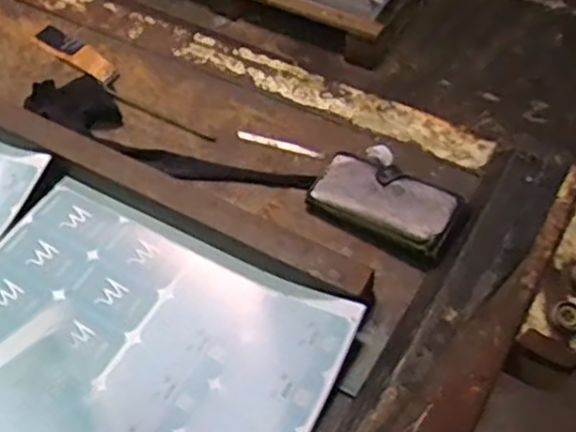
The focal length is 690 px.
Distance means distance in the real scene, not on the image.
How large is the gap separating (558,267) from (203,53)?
20.65 inches

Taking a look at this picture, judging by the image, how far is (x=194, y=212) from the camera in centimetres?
71.4

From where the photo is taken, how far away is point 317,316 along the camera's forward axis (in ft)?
2.136

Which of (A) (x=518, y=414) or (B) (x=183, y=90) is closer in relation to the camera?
(B) (x=183, y=90)

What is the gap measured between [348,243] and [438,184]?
0.381ft

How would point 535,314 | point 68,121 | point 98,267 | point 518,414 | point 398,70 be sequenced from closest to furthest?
point 535,314 → point 98,267 → point 68,121 → point 518,414 → point 398,70

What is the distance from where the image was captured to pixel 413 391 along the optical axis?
606 millimetres

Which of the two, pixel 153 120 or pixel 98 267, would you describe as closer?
pixel 98 267

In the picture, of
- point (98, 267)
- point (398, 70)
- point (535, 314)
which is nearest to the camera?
point (535, 314)

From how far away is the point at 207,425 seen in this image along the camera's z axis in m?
0.618

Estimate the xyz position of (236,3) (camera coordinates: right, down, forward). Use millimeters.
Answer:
(-164, -673, 2169)

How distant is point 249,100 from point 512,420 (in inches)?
35.48

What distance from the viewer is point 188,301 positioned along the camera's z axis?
691 millimetres

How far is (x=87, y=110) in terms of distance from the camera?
32.80 inches

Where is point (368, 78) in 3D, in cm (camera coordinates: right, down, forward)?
(24.2, -41.3, 207.0)

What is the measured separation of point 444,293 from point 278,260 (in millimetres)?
165

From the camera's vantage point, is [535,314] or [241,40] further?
[241,40]

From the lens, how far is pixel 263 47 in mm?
2120

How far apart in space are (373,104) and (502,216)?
22.3 centimetres

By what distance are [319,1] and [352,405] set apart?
158.3cm

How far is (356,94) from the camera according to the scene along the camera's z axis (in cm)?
84.8

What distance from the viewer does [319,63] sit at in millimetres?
2122

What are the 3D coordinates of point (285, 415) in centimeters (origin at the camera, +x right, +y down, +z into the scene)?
(-0.3, 17.9, 61.6)
